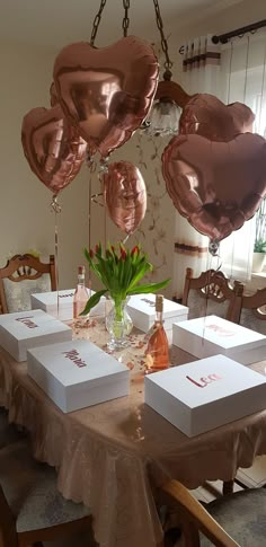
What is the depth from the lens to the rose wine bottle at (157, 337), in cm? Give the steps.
Edges: (157, 294), (157, 371)
True size parallel to the image plane ≈ 24.1 cm
Size in the image = 371 − 294 = 77 px
Focal length ≈ 430 px
Distance = focal length × true size / size in the image = 430 × 24.1 / 77 = 134.6 cm
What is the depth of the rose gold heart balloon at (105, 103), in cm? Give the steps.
Edges: (105, 47), (105, 156)
True size parallel to the image plane ≈ 30.7 cm
Size in the image = 156 − 47 = 109 px
Distance = focal length × true size / size in the image = 430 × 30.7 / 109 = 121.1 cm
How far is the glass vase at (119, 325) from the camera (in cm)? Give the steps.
Edges: (113, 300), (116, 349)
True size parallel to the image plane ≈ 17.7 cm
Size in the image = √((116 − 113)² + (349 − 300)²) = 49 px
Distance = focal length × true size / size in the image = 430 × 17.7 / 49 = 155.3 cm
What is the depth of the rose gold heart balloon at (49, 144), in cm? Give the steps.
Edges: (26, 113), (74, 178)
True size parallel to the image plane ≈ 31.0 cm
Size in the image = √((74 − 26)² + (178 − 113)²) = 81 px
Distance = focal length × true size / size in the image = 430 × 31.0 / 81 = 164.6 cm
